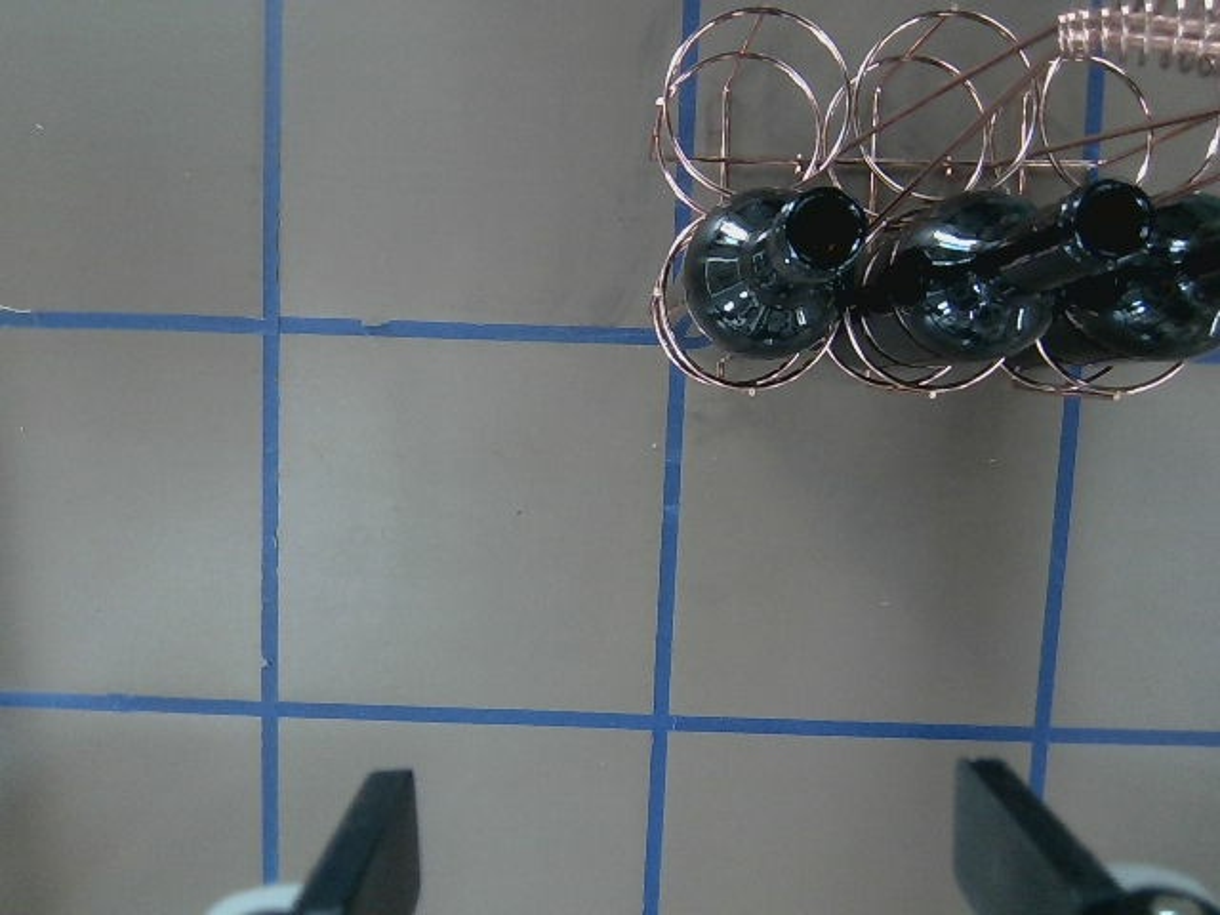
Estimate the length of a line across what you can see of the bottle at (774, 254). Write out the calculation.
Physical size ≈ 6.9 cm
Endpoints: (774, 189), (774, 357)
Size in pixels = 357 - 189 = 168 px
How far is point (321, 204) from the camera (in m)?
0.519
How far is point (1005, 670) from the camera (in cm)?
54.8
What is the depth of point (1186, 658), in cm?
54.7
